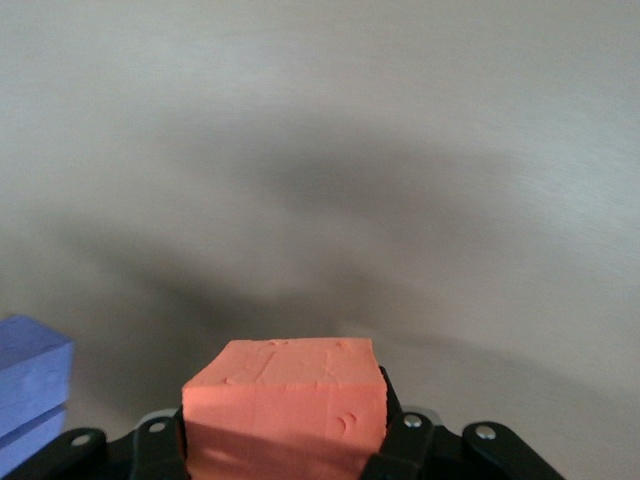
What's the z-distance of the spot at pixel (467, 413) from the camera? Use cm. 21.3 cm
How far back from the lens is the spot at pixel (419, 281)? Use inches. 8.3 in
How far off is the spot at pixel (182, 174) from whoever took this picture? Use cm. 25.1 cm
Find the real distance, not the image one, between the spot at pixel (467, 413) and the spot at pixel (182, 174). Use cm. 22.4 cm
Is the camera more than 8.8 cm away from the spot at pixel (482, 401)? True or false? True
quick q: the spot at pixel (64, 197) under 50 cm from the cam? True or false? True
